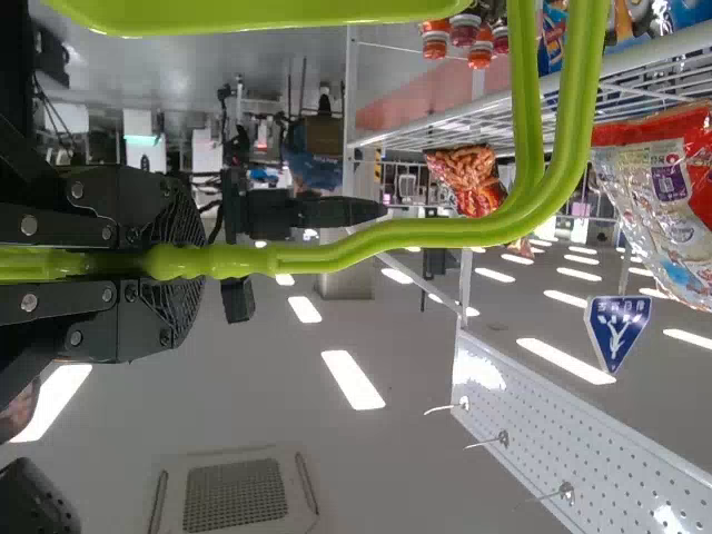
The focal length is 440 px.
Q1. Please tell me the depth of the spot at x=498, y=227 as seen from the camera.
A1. About 15.3 cm.

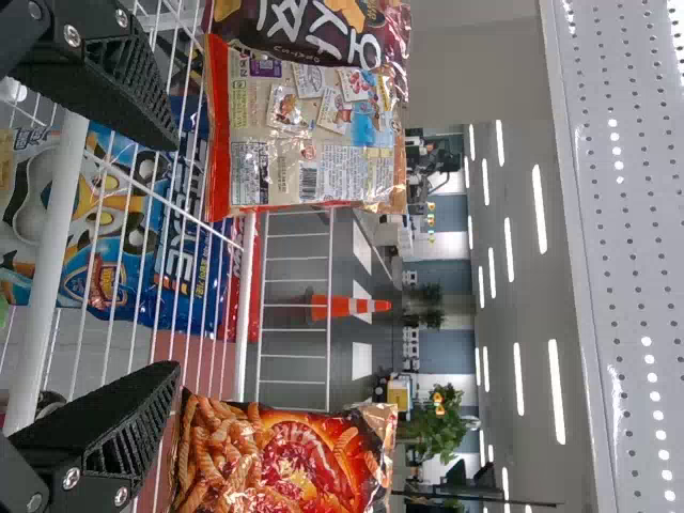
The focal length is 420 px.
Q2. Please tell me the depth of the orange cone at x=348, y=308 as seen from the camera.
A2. About 349.8 cm.

